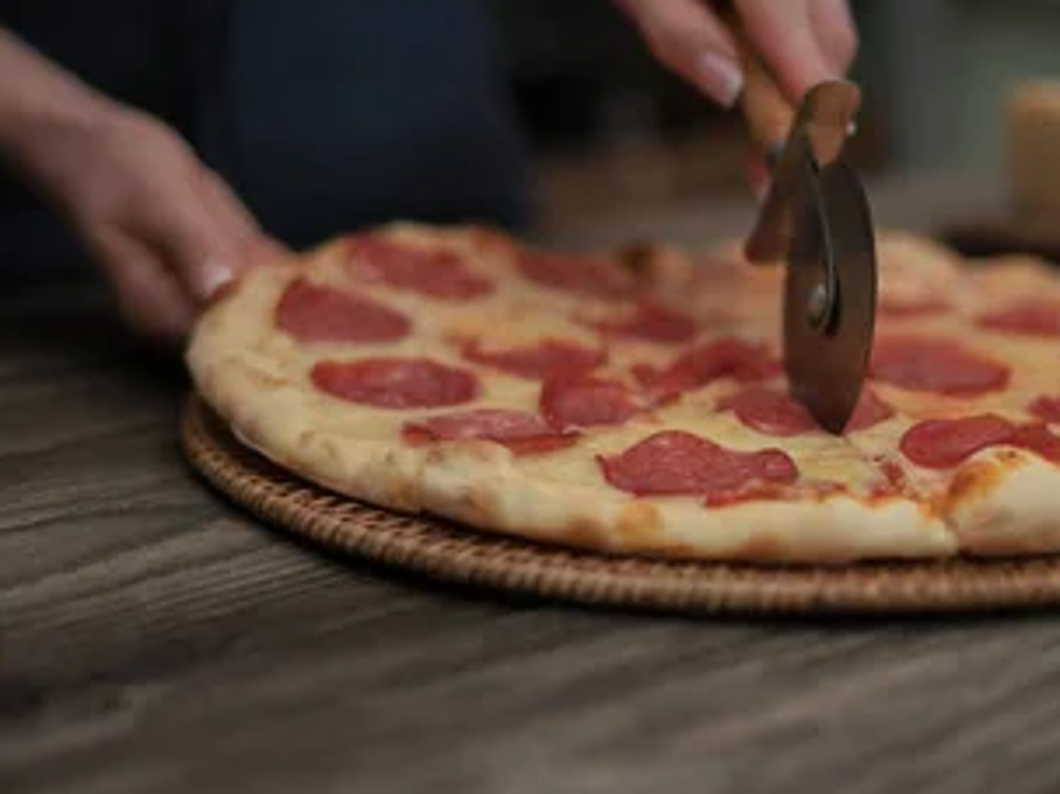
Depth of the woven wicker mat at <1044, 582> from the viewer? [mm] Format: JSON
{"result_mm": 866}
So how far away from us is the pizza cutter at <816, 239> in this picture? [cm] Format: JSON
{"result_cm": 99.2}
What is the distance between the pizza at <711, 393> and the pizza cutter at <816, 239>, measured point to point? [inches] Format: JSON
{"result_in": 2.2}
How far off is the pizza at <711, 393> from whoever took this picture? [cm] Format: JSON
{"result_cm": 100.8}
